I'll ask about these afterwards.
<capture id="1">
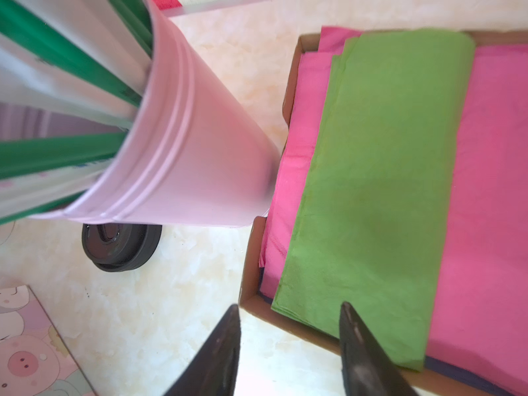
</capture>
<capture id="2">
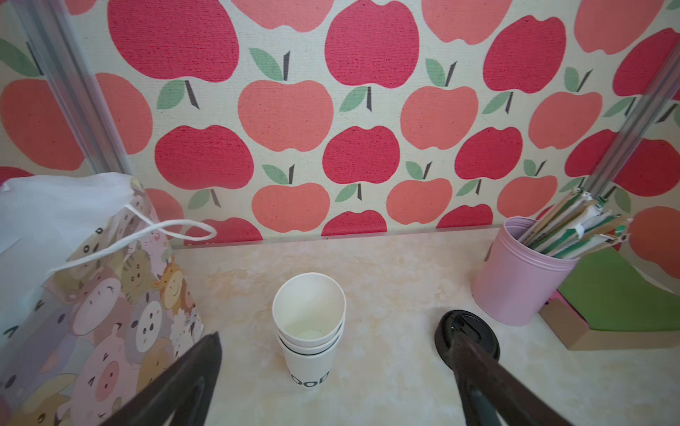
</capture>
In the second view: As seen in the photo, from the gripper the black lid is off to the right.
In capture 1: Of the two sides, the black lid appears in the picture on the left.
